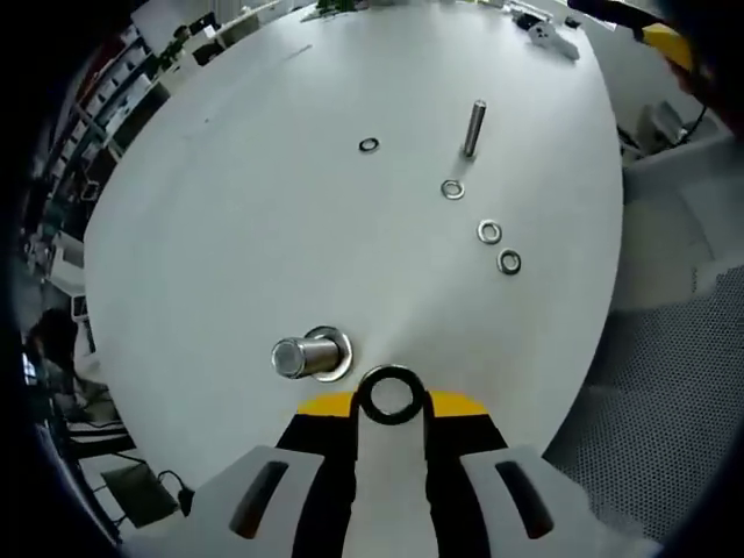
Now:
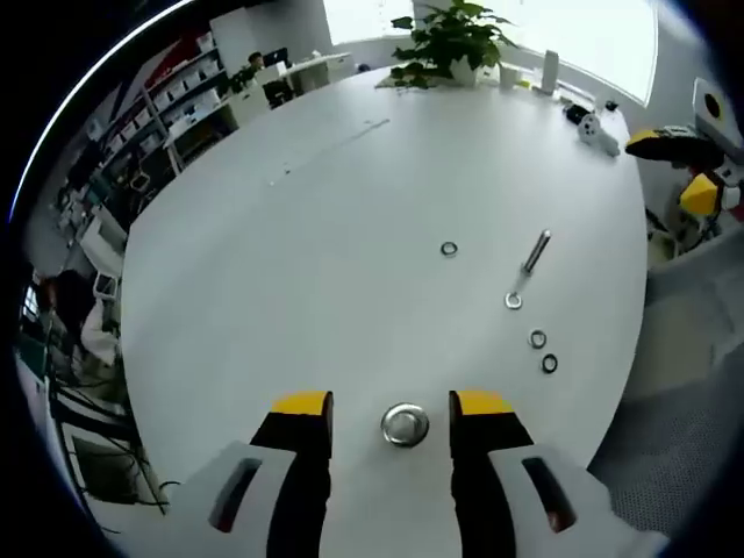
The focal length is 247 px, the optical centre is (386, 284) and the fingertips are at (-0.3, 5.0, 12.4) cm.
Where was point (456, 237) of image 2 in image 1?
[377, 132]
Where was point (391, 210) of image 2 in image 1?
[306, 123]
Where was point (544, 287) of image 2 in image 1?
[490, 171]
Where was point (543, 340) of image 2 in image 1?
[498, 233]
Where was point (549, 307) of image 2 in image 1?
[499, 194]
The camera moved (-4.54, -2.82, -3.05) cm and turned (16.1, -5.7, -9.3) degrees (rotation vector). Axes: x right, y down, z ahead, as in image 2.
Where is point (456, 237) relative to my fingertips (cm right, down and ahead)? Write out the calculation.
Same point in image 1: (377, 132)
Lens distortion: noticeable, but triangulation still works here
Corrected for the turn = (377, 132) rotated by (-16.1, 5.7, 9.3) degrees = (418, 217)
Shift in x = 418 - 456 = -38 px
Pixels from centre = 418 - 386 = 32 px
Depth = (focal length × move right - pixels from centre × move ahead) / shift = (247 × (-4.54) - 32 × (-3.05)) / (-38) = (-1121.38 - (-97.6)) / (-38) = -1023.78 / (-38) = 26.9 cm
Right of the camera ≈ 7.9 cm
Down from the camera ≈ -5.3 cm
From the fingertips = (right, down, depth) - fingertips = (7.9, -5.3, 26.9) - (-0.3, 5.0, 12.4) = (8.2, -10.3, 14.5) cm
If I closed now, would that point be between the fingertips? no
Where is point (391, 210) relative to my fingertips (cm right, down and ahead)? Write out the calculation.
Same point in image 1: (306, 123)
Lens distortion: too large to triangulate
Depth by eye ≈ 30.5 cm
Right of the camera ≈ 0.5 cm
Down from the camera ≈ -9.3 cm
From the fingertips = (right, down, depth) - fingertips = (0.5, -9.3, 30.5) - (-0.3, 5.0, 12.4) = (0.8, -14.3, 18.1) cm
If I closed now, would that point be between the fingertips? no
